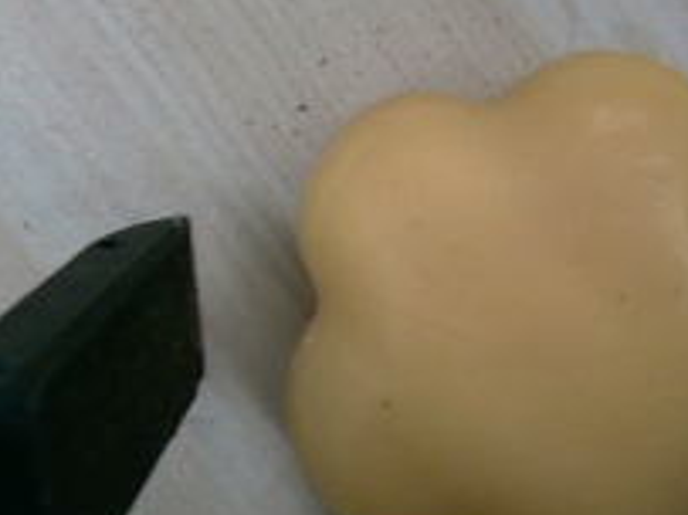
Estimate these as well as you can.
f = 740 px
[request] Distance of the surface at (438, 262) from the lens (cm)?
[reply] 7.6 centimeters.
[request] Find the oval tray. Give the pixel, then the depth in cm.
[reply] No oval tray in view.
[request] In this picture, how far from the camera is the flower-shaped yellow soap at pixel (557, 323) (cm)?
[reply] 7.4 centimeters.
[request] What's the depth of the surface at (228, 35) in this frame (cm)?
[reply] 11.3 centimeters.
